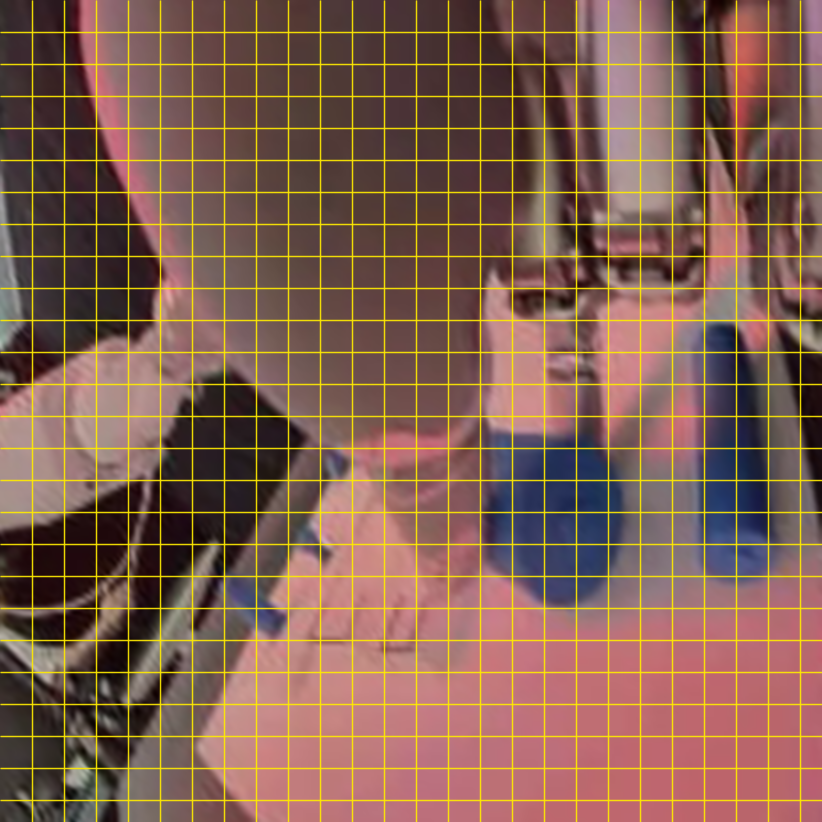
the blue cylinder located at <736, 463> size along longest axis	2 in.
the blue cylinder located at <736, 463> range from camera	3 in.
